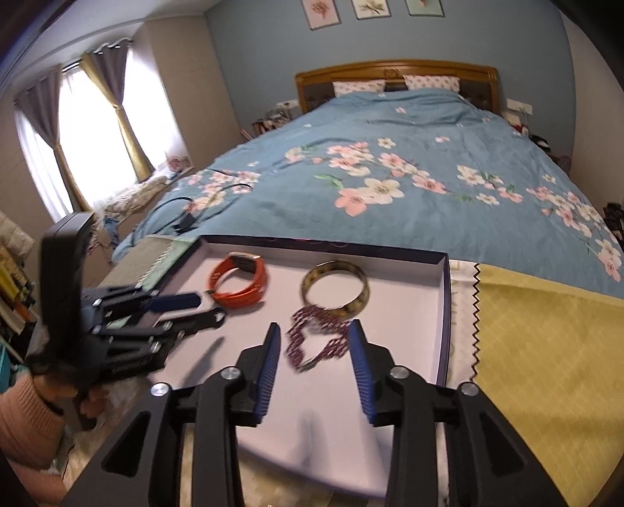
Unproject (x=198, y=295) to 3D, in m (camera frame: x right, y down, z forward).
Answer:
(-0.115, 0.025, 0.220)

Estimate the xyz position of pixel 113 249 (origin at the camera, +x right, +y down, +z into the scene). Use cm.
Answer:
(-170.6, -18.0, 151.3)

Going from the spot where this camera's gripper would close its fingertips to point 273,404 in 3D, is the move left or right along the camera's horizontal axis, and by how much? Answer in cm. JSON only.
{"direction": "left", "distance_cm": 3.0}

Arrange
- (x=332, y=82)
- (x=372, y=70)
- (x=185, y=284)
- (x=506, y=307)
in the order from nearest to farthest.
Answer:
(x=506, y=307), (x=185, y=284), (x=372, y=70), (x=332, y=82)

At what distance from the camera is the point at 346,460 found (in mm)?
116

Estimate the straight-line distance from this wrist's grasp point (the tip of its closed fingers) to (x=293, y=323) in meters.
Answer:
0.07

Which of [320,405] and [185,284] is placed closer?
[320,405]

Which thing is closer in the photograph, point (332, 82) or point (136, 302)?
point (136, 302)

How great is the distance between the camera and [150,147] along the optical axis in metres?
1.85

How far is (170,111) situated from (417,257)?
259.5cm

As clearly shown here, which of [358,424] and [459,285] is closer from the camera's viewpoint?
[358,424]

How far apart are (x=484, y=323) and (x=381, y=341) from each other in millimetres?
91

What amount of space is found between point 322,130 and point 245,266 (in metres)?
0.86

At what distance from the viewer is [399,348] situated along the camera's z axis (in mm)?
167

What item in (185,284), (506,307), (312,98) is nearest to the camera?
(506,307)

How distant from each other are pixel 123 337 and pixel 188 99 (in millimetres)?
2693

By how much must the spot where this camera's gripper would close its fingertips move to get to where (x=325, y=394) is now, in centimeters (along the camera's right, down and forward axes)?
(0.7, 5.2, 2.5)

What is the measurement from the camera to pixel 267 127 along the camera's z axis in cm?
210.3

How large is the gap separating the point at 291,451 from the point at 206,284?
213mm

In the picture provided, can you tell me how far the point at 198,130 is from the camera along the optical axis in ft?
6.58

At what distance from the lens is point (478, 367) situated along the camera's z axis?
13.5 cm

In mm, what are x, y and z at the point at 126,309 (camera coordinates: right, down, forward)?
(-173, 36, 170)

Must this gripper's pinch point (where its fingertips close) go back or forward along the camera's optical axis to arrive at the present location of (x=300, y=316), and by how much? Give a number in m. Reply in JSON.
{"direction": "forward", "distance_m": 0.072}

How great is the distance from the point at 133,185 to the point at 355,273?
2625mm

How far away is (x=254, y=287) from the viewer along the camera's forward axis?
22.6cm

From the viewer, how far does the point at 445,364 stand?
122 mm

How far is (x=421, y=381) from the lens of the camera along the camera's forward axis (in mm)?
73
